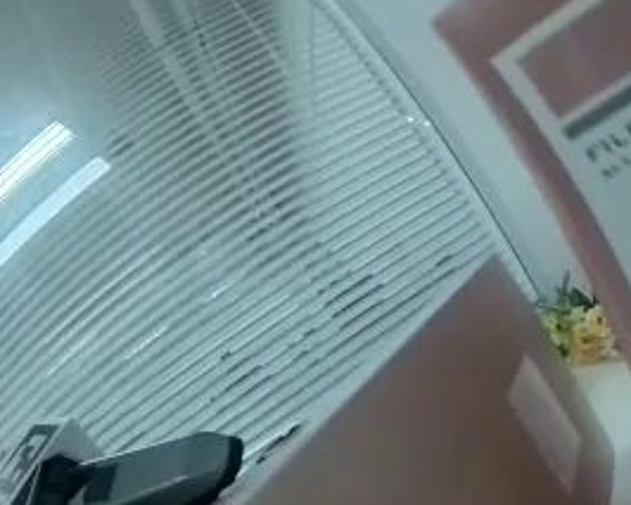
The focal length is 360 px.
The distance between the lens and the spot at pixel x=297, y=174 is 25.8 inches.
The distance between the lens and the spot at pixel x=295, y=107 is 27.0 inches.
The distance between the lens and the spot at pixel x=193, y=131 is 26.3 inches.
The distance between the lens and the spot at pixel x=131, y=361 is 23.1 inches.
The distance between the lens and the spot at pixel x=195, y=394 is 22.6 inches.
